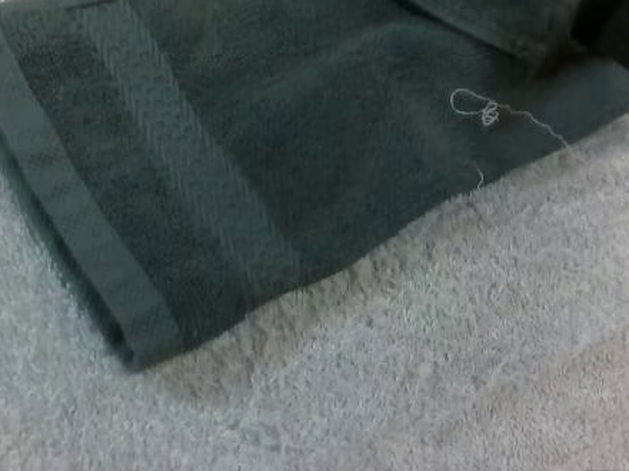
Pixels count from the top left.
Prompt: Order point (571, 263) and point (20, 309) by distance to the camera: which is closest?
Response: point (20, 309)

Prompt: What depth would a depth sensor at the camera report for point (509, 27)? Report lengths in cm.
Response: 41.2

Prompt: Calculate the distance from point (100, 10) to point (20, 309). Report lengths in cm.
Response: 13.1

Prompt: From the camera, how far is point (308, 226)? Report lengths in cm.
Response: 34.7

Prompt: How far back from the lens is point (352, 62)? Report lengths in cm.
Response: 38.5

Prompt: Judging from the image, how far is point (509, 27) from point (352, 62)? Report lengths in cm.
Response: 8.1

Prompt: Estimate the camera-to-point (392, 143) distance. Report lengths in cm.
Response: 37.5

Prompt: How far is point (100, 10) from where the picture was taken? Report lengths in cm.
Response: 35.8

